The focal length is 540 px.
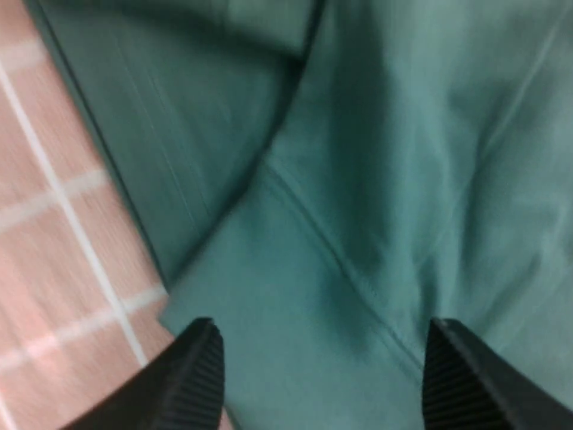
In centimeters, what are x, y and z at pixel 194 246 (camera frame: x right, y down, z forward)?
(-3.0, 1.0, 17.6)

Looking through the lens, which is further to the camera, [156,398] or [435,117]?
[435,117]

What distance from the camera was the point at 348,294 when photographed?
0.181m

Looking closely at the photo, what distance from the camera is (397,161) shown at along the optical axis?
175mm

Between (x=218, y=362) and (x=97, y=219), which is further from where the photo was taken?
(x=97, y=219)

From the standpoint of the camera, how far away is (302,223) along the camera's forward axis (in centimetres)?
17.8

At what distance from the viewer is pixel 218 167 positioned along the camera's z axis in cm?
17.5

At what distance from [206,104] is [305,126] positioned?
32mm

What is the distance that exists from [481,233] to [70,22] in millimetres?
148

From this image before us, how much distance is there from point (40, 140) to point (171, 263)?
0.054m

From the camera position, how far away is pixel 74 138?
6.71 inches

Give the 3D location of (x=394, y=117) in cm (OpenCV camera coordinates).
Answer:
(3.4, -3.1, 17.1)

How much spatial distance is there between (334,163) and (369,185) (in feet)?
0.045

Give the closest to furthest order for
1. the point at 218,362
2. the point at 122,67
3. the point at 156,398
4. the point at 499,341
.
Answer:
the point at 156,398
the point at 218,362
the point at 122,67
the point at 499,341

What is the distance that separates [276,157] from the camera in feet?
0.575

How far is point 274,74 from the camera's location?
173 mm

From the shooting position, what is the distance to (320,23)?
0.171 meters

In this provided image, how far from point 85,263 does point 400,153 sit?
0.107 metres

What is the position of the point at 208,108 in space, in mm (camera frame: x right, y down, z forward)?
(-24, -33, 172)

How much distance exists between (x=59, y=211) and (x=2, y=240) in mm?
19

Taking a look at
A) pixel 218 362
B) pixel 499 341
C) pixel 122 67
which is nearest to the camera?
pixel 218 362

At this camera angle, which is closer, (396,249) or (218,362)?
(218,362)

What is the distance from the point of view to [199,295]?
0.178m
